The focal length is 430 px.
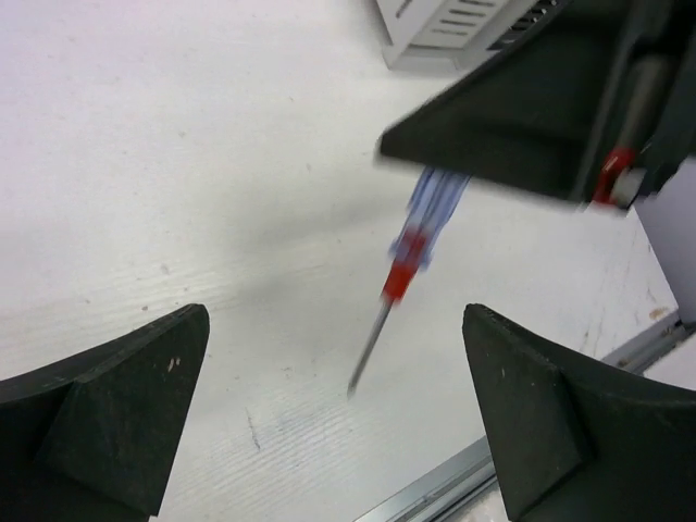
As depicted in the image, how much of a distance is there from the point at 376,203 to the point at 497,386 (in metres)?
0.277

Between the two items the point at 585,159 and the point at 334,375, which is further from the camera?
the point at 334,375

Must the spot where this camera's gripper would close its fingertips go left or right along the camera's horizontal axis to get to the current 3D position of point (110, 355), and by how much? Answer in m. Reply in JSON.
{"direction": "left", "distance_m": 0.049}

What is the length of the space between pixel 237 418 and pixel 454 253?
0.242 metres

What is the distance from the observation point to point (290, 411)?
0.295 metres

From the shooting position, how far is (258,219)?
322 mm

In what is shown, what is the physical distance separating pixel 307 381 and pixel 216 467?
0.262ft

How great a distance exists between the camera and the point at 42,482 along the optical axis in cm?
7.1

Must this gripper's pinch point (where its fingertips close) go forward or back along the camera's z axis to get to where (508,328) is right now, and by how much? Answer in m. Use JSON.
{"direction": "back", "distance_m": 0.035}

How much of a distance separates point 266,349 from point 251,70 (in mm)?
233

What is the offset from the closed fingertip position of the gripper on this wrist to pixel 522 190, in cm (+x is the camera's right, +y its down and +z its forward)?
(6.8, -4.4, 0.5)

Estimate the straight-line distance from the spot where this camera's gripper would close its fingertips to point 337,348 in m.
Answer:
0.180

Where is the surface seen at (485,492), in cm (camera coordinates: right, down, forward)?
(11.1, 18.5, 34.6)

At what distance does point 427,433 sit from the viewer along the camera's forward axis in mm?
340

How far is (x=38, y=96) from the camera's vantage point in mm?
275

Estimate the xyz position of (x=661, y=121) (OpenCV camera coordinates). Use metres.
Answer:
(0.091, -0.043, 0.123)

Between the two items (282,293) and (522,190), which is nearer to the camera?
(522,190)

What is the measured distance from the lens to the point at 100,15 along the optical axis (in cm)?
30.9

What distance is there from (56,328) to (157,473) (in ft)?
0.594

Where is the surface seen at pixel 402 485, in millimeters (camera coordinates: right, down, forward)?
(39, 165, 319)

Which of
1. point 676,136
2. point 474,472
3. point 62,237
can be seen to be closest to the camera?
point 676,136

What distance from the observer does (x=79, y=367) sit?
8.9 centimetres

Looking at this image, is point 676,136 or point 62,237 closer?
point 676,136

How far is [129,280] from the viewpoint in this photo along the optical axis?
0.270 meters

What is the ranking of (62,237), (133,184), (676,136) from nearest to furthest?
(676,136) < (62,237) < (133,184)

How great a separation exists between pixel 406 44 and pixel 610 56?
0.316 meters

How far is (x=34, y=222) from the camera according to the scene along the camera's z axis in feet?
0.835
